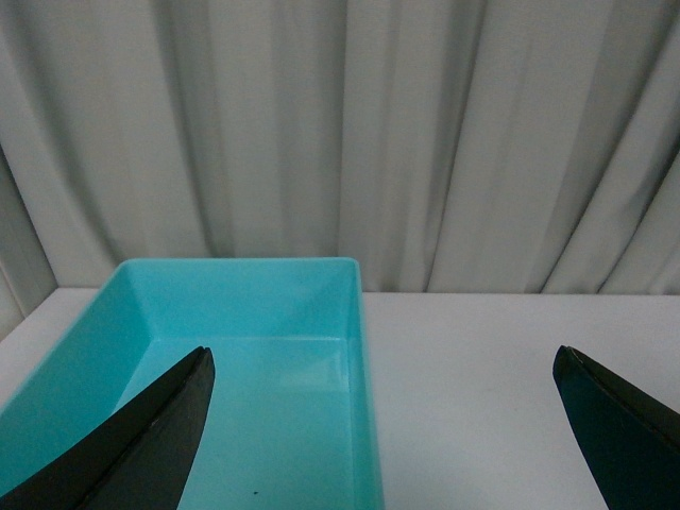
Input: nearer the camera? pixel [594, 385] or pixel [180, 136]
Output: pixel [594, 385]
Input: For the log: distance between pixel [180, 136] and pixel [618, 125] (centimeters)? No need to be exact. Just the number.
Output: 46
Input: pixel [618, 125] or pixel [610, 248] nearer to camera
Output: pixel [618, 125]
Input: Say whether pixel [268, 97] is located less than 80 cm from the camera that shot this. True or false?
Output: true
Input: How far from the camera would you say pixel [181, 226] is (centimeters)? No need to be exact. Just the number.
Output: 49
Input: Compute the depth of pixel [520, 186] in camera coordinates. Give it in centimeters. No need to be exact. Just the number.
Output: 47
